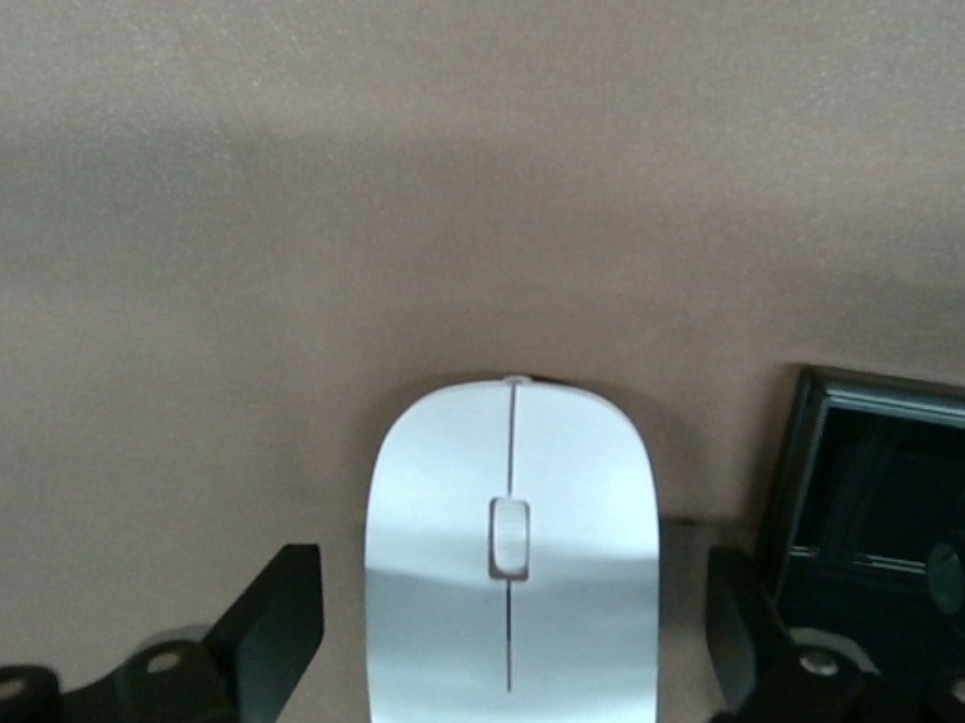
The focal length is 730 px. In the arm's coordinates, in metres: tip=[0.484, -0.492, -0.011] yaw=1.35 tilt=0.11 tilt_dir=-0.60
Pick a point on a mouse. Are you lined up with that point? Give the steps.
Mouse: pixel (511, 509)
Where the gripper would land: (514, 595)
Error right in the image ≈ 0.004 m
Error up in the image ≈ 0.033 m
Image right, in the arm's axes = (cos(yaw), sin(yaw)) = (cos(1.35), sin(1.35)) = (0.219, 0.976)
Image up, in the arm's axes = (-sin(yaw), cos(yaw)) = (-0.976, 0.219)
Move = error right × image right + error up × image up = 0.004 × (0.219, 0.976) + 0.033 × (-0.976, 0.219) = (-0.031, 0.011) m
New position = tip + move = (0.484, -0.492) + (-0.031, 0.011) = (0.453, -0.481) m
Distance to move = √((-0.031)² + 0.011²) = 0.033 m
Lined up (within 0.02 m)? 0.033 ≥ 0.02, so no
